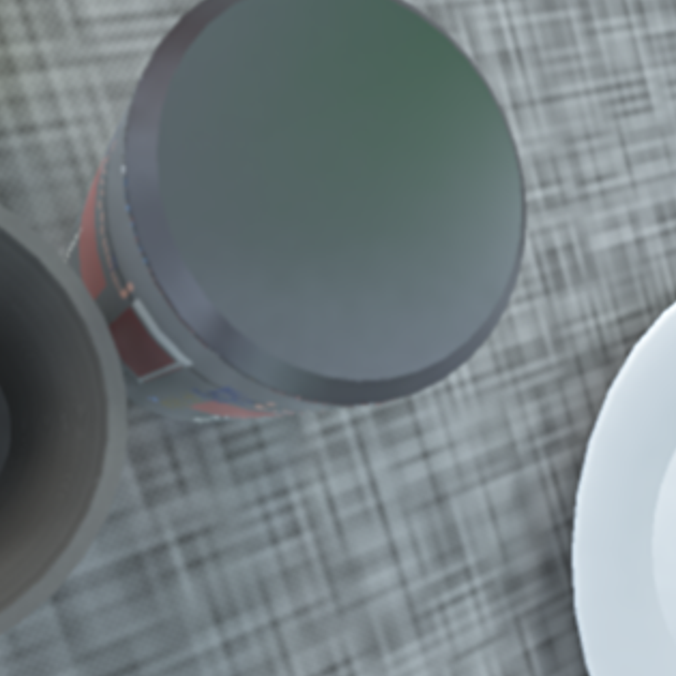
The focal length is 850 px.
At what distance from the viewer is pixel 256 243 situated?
136mm

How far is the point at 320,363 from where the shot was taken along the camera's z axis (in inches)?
5.43

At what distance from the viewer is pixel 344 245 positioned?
0.142 meters

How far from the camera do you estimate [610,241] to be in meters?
0.306

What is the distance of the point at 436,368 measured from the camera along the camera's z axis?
0.484 ft

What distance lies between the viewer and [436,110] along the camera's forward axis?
0.499ft

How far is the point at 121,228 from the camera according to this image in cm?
14.2

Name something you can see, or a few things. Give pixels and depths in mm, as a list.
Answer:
- can (301,207): 140 mm

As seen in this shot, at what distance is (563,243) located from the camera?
0.976ft
